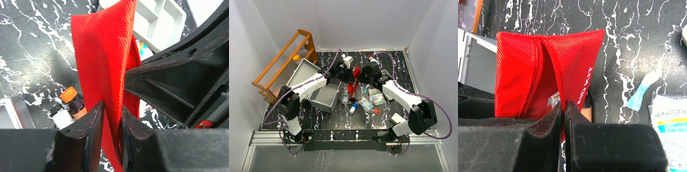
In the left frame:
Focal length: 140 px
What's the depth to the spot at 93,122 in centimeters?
approximately 8.8 centimetres
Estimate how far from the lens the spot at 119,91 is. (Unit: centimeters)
approximately 10.5 centimetres
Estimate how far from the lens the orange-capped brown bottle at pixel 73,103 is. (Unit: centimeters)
approximately 24.8 centimetres
